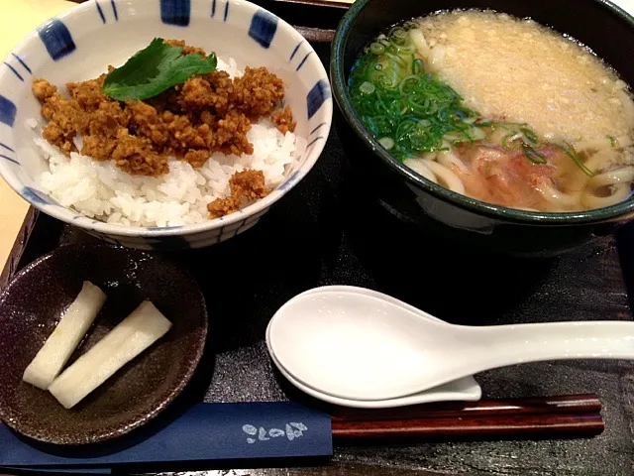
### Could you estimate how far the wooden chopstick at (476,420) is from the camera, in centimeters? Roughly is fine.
The wooden chopstick at (476,420) sits about 34 cm away.

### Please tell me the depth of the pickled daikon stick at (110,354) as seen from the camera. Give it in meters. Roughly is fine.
Somewhere near 0.34 m.

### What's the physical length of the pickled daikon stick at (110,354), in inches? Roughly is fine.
Approximately 2 in.

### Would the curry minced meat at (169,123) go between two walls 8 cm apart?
yes

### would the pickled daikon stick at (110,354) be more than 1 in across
no

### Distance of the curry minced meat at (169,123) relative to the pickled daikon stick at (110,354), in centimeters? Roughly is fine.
Close to 10 cm.

